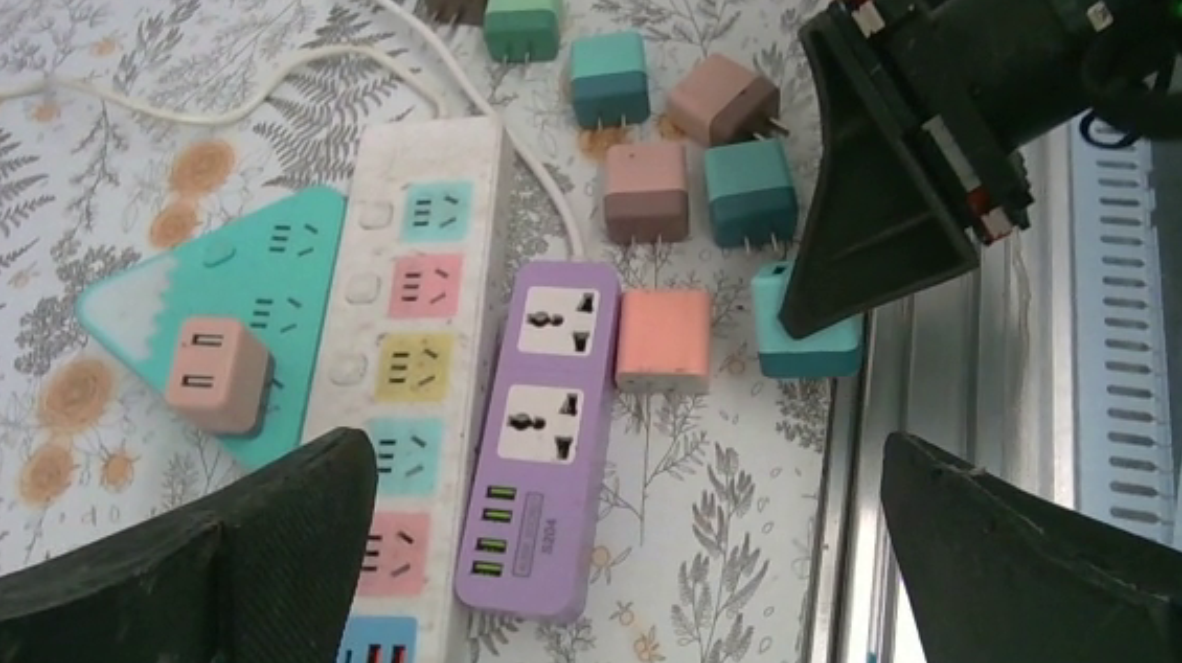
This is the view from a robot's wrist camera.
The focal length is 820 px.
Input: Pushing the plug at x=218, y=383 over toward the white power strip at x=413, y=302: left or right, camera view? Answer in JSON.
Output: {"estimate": "right"}
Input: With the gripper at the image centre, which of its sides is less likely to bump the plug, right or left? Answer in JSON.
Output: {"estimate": "right"}
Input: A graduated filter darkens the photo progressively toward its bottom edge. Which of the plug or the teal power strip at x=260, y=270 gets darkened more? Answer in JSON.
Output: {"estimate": "the plug"}
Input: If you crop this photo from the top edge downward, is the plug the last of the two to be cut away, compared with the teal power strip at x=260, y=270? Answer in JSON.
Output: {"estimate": "yes"}
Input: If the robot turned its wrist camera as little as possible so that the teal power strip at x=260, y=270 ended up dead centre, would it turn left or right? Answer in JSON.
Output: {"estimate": "left"}
